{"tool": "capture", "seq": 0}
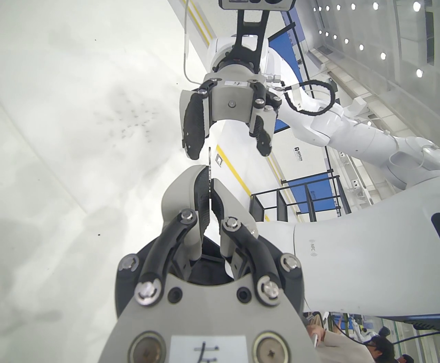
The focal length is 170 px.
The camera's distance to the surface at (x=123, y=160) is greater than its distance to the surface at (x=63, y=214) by 0.073 m.
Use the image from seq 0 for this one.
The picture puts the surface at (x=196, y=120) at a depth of 0.155 m.
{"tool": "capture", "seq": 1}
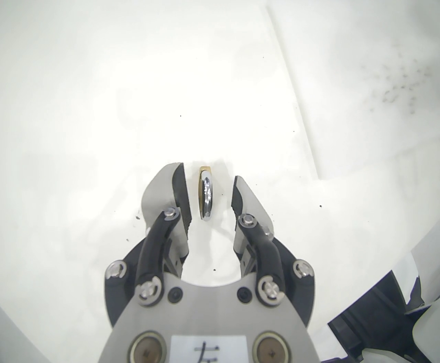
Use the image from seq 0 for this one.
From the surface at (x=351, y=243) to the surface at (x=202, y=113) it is 0.392 m.
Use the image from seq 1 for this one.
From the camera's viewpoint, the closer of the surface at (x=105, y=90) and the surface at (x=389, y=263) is the surface at (x=105, y=90).
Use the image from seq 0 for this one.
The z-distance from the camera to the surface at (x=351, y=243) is 0.327 m.
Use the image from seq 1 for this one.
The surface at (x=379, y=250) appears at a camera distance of 0.200 m.
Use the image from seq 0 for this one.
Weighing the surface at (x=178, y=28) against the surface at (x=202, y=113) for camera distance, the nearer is the surface at (x=202, y=113).
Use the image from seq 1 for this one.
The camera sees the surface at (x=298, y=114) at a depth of 0.175 m.
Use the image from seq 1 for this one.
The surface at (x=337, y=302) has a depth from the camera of 0.201 m.
